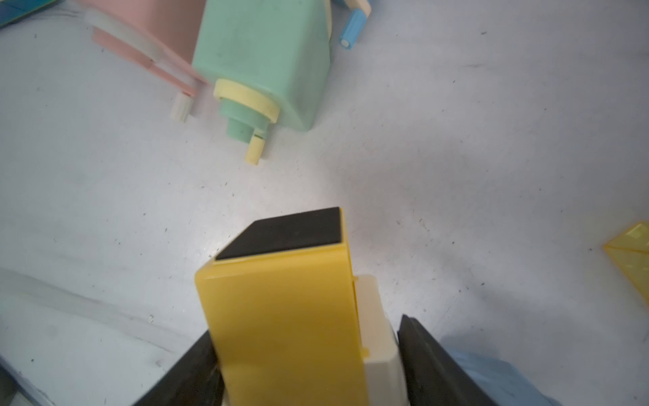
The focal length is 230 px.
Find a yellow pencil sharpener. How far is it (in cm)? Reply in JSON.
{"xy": [281, 309], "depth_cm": 6.6}
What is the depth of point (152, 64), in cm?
14.1
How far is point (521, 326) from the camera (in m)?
0.169
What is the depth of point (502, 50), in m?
0.161
